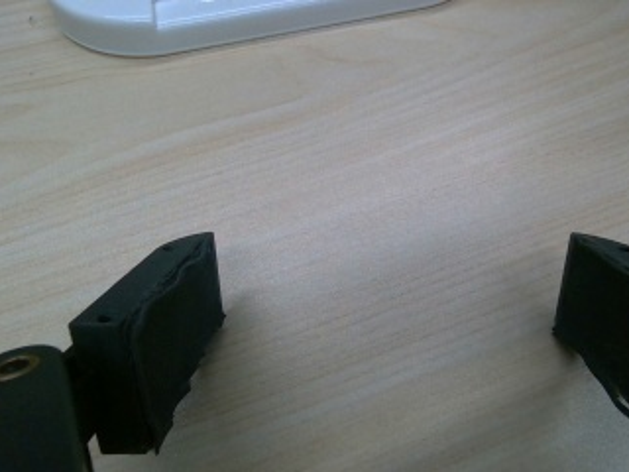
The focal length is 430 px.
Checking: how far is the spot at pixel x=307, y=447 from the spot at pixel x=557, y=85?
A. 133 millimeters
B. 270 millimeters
A.
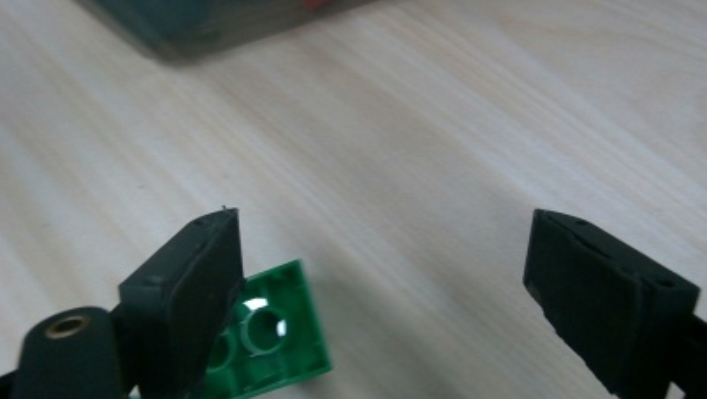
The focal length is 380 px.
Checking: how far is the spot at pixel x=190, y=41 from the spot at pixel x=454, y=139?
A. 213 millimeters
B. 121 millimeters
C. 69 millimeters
B.
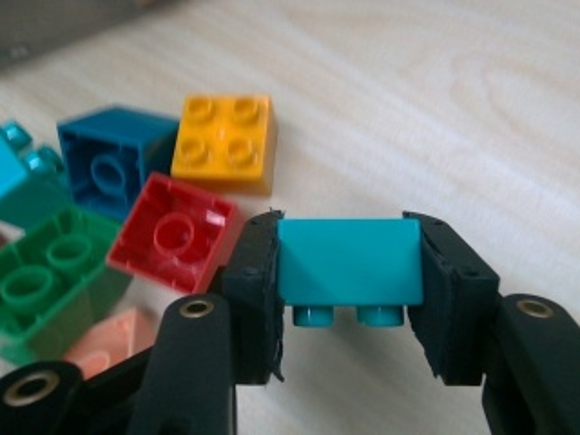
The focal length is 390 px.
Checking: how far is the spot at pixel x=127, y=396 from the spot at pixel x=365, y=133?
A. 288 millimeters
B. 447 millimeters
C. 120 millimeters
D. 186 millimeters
C.
